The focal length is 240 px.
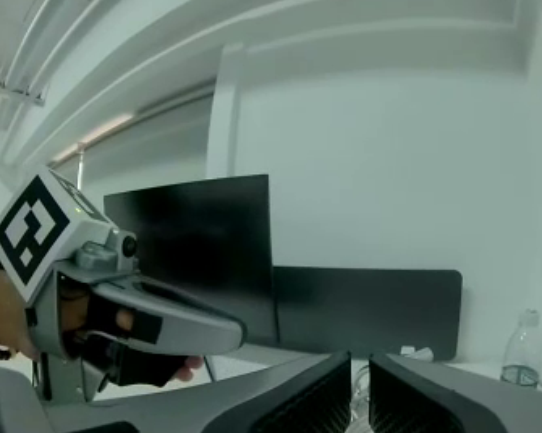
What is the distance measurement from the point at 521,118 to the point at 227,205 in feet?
2.49

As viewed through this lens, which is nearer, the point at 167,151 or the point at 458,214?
the point at 458,214

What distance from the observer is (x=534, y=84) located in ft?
1.12

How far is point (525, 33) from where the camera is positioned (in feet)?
1.12

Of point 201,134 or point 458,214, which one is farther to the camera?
point 201,134

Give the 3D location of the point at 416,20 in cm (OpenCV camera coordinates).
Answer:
(37.7, -60.8, 53.3)

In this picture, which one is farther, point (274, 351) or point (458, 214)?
point (274, 351)

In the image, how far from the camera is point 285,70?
0.73 meters

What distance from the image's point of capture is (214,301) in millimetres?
571

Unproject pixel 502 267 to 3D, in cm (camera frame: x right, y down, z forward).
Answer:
(54.1, 12.3, 40.1)

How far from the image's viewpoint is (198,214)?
573 mm

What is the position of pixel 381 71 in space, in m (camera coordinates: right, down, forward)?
(0.278, -0.415, 0.582)

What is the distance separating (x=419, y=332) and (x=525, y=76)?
760 mm

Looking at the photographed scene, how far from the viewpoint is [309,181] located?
66.9cm

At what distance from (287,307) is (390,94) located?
64.0cm

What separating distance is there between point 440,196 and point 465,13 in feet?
1.96

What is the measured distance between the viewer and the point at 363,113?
0.60 metres

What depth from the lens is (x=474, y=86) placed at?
0.45 m

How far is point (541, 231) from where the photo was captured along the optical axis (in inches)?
13.58

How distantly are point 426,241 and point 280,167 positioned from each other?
453 millimetres

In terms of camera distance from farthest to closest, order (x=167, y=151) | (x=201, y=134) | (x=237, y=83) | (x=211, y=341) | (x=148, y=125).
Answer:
1. (x=148, y=125)
2. (x=167, y=151)
3. (x=201, y=134)
4. (x=237, y=83)
5. (x=211, y=341)

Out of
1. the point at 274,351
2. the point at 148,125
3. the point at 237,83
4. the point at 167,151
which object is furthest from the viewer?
the point at 148,125

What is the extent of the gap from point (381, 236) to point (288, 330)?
0.35m
